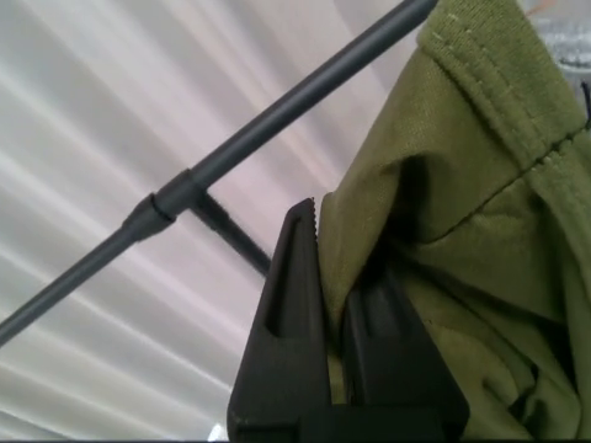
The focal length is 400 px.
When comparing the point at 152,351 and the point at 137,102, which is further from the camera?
the point at 152,351

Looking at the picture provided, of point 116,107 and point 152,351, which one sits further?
point 152,351

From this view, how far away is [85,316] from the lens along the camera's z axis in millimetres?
1202

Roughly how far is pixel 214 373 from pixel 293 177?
2.623 feet

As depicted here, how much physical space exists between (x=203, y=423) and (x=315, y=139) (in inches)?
47.56

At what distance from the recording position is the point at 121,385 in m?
1.373

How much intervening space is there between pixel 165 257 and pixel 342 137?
2.030ft

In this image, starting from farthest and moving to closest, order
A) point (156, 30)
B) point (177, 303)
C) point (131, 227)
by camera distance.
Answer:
point (177, 303), point (156, 30), point (131, 227)

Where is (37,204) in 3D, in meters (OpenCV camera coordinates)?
(-0.664, -0.043, 1.008)

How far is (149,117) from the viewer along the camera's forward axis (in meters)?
0.969

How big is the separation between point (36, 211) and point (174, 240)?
1.169 ft

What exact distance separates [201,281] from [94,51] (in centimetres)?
69.1

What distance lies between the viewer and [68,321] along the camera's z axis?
1.197 meters

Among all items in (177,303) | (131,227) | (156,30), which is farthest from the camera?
(177,303)

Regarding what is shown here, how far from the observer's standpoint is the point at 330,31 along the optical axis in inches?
38.01

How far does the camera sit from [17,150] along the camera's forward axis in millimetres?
930

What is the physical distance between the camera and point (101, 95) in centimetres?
91.7

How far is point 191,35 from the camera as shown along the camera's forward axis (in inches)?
35.48

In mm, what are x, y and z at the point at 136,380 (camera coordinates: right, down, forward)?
(-558, 557, 1378)

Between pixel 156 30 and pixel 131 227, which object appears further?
pixel 156 30

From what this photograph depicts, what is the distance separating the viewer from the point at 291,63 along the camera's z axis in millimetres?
983

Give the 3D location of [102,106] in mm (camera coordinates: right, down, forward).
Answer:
(-454, -271, 929)

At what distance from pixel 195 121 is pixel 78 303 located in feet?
2.145
